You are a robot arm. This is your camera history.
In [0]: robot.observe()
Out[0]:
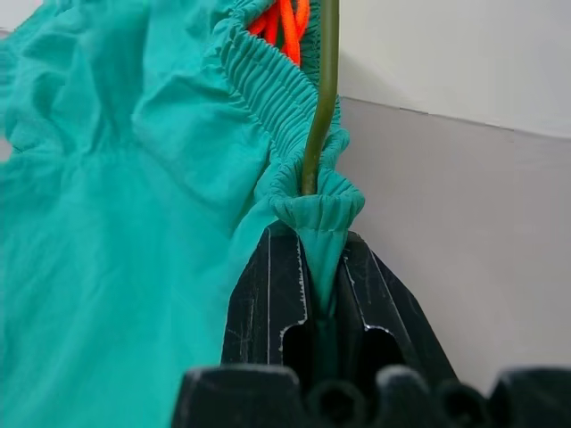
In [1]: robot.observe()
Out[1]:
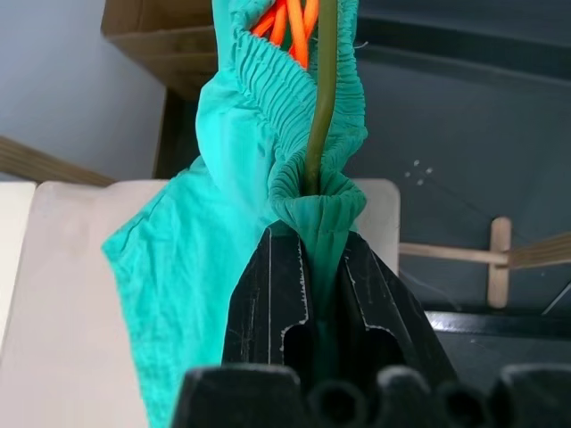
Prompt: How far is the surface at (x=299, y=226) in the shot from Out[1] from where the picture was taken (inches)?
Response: 2.9 inches

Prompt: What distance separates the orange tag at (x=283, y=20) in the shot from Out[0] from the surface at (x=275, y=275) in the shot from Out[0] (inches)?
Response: 3.7 inches

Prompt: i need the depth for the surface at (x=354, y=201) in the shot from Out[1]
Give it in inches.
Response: 2.9 inches

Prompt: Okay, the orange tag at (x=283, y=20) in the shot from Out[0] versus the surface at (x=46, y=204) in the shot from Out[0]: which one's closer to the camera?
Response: the orange tag at (x=283, y=20) in the shot from Out[0]

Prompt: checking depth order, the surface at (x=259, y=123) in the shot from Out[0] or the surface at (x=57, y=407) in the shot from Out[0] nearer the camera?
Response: the surface at (x=259, y=123) in the shot from Out[0]

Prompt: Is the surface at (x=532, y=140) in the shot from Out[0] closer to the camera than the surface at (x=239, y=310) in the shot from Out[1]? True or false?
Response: false

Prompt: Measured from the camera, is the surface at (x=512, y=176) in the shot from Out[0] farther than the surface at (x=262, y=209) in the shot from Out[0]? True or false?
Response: true

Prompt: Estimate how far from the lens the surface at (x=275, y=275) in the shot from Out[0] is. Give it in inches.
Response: 2.6 inches

